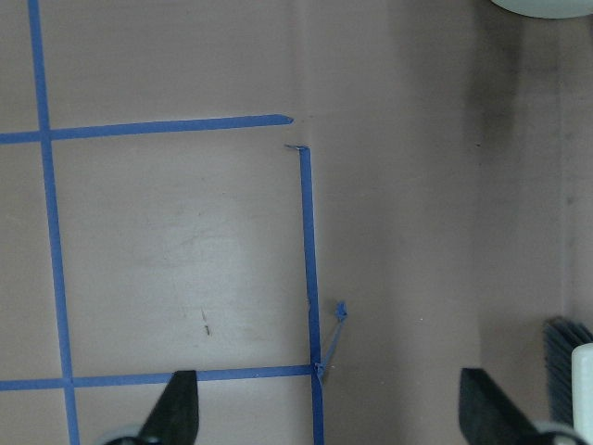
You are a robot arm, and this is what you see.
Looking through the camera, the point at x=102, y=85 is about 14.9 inches away.
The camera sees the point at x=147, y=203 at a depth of 15.3 inches.
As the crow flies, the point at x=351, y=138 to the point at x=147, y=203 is 7.6 inches.
